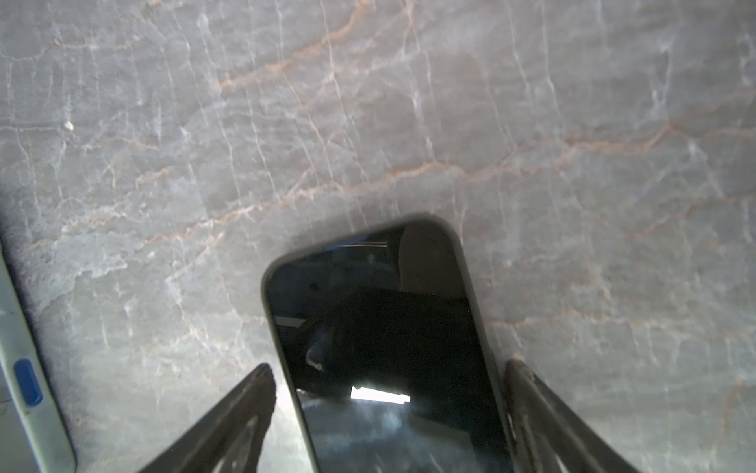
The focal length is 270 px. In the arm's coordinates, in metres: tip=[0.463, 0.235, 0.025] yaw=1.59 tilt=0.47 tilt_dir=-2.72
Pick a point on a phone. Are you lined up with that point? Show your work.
Phone: pixel (390, 370)
Where the gripper would land: (385, 378)
Offset right in the picture ≈ 0.002 m
Offset up in the picture ≈ 0.003 m
Picture right, in the arm's axes = (cos(yaw), sin(yaw)) = (cos(1.59), sin(1.59)) = (-0.019, 1.000)
Picture up, in the arm's axes = (-sin(yaw), cos(yaw)) = (-1.000, -0.019)
Move = offset right · picture right + offset up · picture up = 0.002 · (-0.019, 1.000) + 0.003 · (-1.000, -0.019) = (-0.003, 0.002) m
Goal = tip + move = (0.463, 0.235) + (-0.003, 0.002) = (0.460, 0.237) m
Length of the move = √((-0.003)² + 0.002²) = 0.004 m
Lined up (within 0.02 m)? 0.004 < 0.02, so yes
